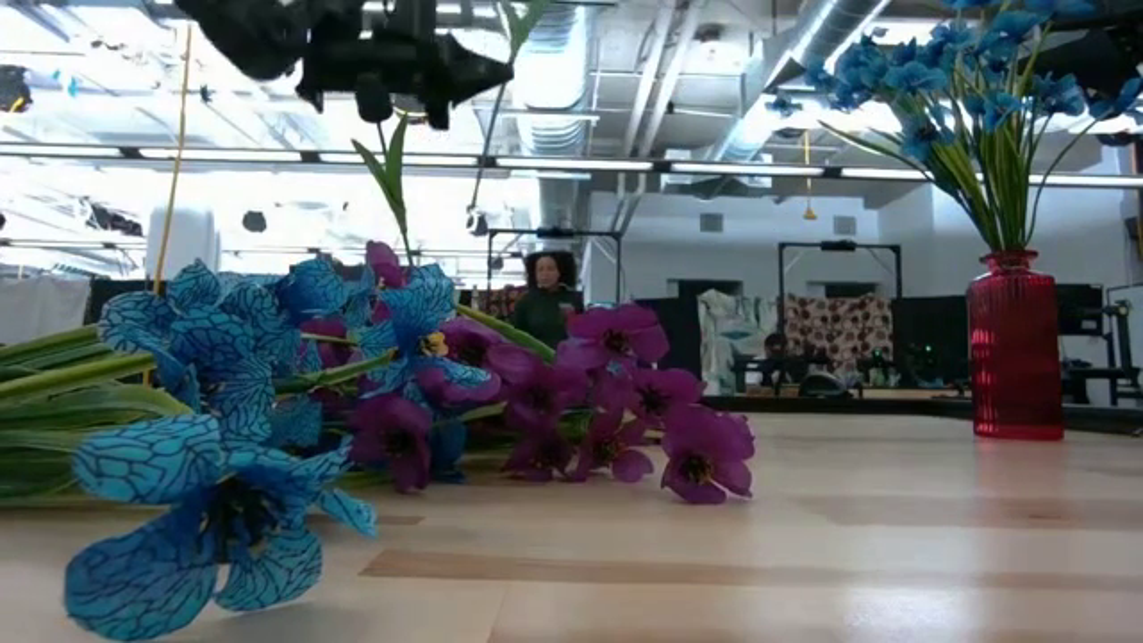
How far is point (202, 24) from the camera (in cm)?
52.7
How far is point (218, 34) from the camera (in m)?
0.53
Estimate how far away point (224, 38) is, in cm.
53.3
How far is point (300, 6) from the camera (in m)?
0.55
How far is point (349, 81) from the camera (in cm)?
59.7
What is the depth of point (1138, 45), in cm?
44.0
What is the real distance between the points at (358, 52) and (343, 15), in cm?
4.8
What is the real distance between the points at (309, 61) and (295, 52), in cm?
2.8
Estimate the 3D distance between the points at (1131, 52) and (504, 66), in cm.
53.6
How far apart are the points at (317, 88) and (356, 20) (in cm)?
8.3
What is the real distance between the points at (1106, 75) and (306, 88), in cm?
68.6
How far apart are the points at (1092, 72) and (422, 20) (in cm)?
54.4
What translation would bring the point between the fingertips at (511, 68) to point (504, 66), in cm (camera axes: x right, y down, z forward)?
-0.7, 0.2, -0.8
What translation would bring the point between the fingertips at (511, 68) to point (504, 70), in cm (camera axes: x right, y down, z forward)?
-0.7, 0.6, -0.8
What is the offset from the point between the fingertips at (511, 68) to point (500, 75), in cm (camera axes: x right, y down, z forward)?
-1.1, 1.0, -0.5
